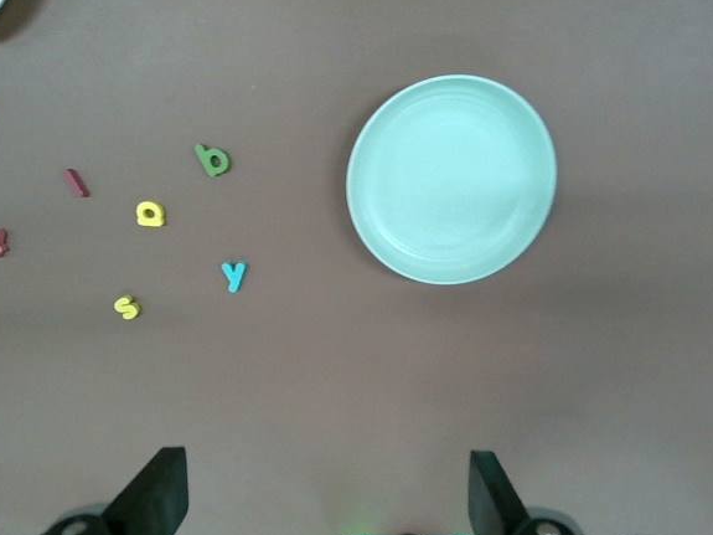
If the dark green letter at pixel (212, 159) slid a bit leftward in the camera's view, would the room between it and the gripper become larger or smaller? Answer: larger
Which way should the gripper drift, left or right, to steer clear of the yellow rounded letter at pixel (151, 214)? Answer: right
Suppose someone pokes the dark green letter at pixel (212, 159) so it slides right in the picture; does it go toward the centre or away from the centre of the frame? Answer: toward the centre
